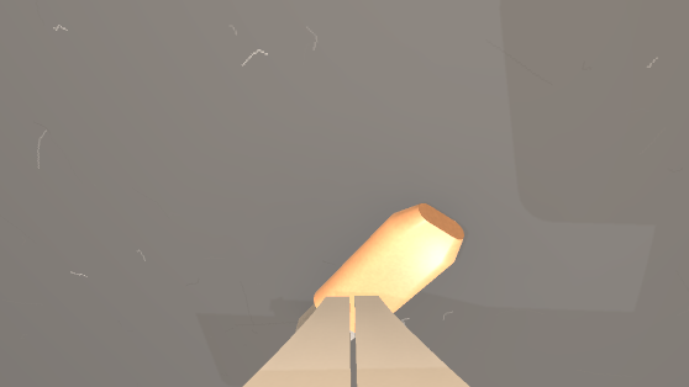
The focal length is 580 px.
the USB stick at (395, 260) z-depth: 11.9 cm
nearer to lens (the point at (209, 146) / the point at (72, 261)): the point at (209, 146)
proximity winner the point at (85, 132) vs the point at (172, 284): the point at (85, 132)
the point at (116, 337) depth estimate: 16.7 cm
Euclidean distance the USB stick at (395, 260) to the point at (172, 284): 6.2 cm
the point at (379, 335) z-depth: 10.7 cm
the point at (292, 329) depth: 15.1 cm
